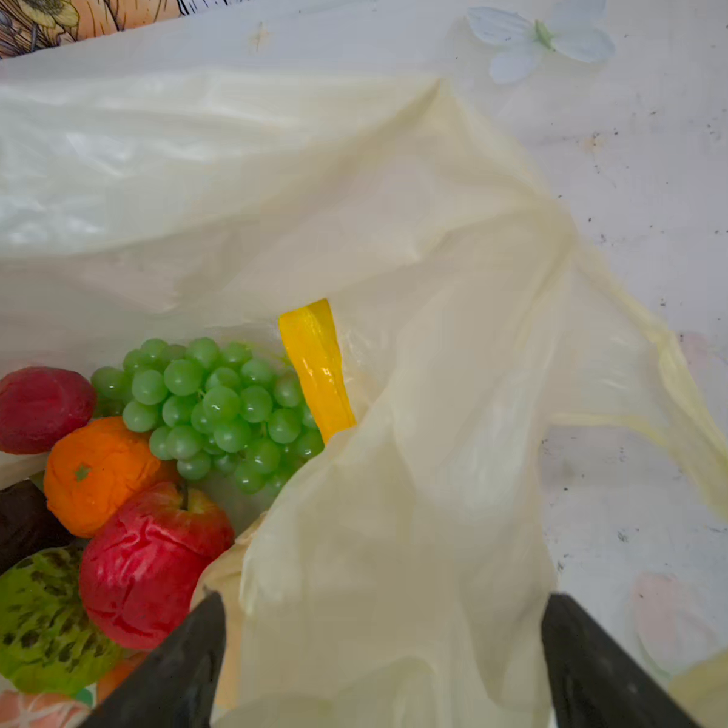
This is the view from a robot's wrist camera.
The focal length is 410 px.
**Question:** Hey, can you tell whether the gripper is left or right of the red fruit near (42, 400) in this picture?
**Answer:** right

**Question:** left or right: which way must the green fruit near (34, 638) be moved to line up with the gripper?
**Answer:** right

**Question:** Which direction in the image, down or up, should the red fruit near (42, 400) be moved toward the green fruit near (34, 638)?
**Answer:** down

